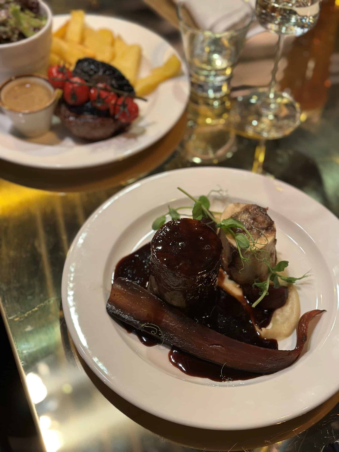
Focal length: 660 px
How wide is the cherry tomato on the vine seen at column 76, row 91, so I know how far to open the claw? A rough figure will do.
3 cm.
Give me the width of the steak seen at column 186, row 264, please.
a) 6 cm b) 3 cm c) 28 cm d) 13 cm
a
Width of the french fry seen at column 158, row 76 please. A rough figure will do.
2 cm.
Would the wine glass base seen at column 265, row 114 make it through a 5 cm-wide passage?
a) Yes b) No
b
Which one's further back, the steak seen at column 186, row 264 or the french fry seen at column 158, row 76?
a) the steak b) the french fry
b
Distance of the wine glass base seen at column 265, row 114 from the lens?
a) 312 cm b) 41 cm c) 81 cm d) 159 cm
c
